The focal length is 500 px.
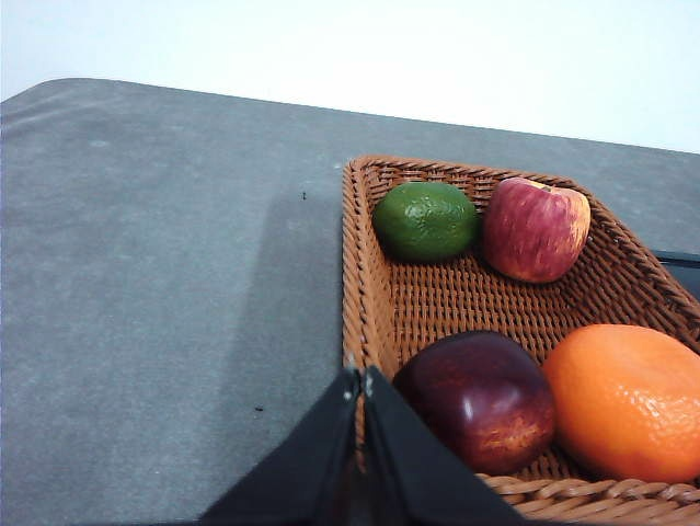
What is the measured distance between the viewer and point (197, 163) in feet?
1.63

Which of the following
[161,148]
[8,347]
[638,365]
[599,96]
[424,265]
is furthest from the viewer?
[599,96]

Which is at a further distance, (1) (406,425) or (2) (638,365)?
(2) (638,365)

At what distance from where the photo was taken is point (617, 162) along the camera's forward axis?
665 mm

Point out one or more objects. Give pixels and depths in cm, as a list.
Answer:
- orange [629, 399]: 20.1 cm
- dark red fruit [479, 397]: 19.1 cm
- red apple [536, 228]: 32.5 cm

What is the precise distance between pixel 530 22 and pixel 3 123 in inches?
24.74

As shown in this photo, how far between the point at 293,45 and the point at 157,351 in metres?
0.51

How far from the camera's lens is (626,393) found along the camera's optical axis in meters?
0.20

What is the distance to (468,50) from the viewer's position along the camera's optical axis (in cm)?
66.7

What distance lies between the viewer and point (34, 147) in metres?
0.48

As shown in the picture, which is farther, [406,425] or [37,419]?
[37,419]

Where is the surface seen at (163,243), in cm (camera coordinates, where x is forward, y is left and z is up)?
(37.3, 13.7, 1.4)

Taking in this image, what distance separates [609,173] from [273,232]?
0.45 m

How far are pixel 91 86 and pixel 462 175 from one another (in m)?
0.53

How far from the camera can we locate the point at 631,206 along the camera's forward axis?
54.0 cm

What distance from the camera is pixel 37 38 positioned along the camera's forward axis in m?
0.66

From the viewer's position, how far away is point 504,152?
0.65 metres

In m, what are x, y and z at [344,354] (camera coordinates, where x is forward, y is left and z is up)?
(0.211, 0.002, -0.039)
